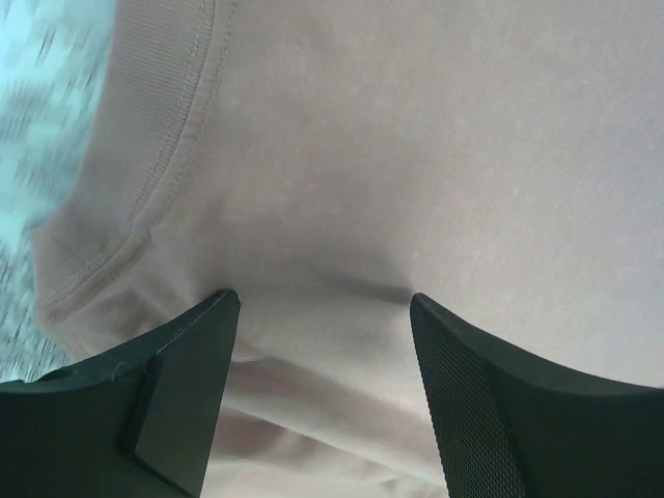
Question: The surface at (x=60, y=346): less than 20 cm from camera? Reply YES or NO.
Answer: YES

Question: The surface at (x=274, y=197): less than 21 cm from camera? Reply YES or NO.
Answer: YES

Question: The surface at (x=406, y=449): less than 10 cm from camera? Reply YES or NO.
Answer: NO

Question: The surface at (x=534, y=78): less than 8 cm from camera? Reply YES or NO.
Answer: NO

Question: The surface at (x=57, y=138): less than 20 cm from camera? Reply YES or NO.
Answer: YES

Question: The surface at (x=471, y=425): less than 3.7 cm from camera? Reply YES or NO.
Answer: NO

